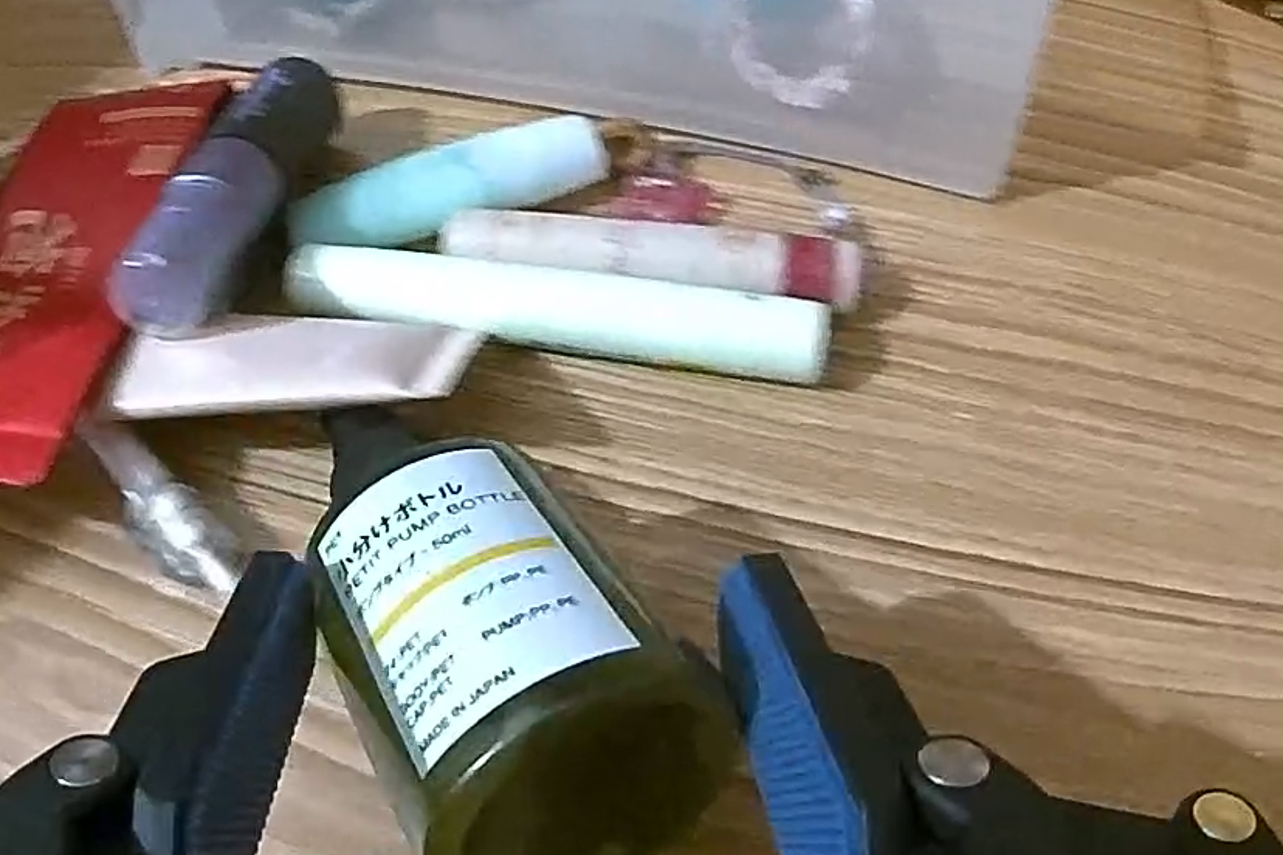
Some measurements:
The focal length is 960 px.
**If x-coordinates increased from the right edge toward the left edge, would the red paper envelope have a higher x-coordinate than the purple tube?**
yes

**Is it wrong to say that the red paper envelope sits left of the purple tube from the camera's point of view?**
no

